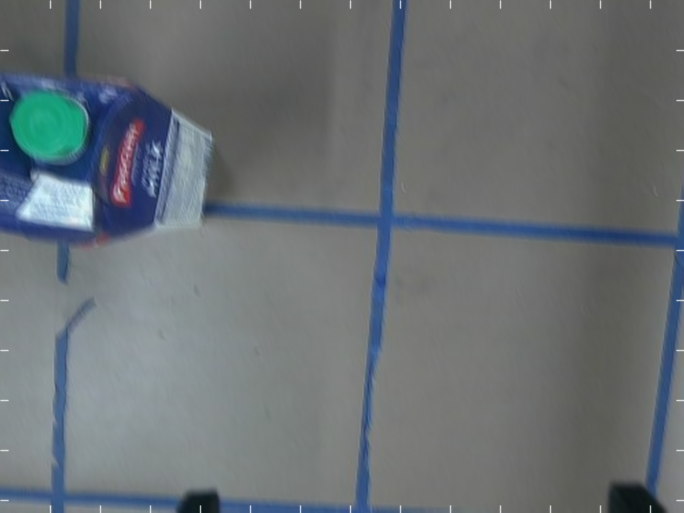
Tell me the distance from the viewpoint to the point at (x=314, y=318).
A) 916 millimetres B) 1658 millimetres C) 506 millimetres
C)
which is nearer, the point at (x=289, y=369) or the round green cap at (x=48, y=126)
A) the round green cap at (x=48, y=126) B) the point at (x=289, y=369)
A)
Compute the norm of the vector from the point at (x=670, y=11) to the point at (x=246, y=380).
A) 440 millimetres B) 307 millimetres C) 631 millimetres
A)
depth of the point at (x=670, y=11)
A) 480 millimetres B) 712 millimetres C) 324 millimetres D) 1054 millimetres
A)
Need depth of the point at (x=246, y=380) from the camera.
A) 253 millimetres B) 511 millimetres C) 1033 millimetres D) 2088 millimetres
B)
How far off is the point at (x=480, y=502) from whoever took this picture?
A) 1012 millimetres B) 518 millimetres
B)
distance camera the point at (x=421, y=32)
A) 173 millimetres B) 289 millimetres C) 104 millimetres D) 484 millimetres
D)
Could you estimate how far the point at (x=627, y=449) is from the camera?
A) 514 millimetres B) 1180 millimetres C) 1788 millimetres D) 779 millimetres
A)
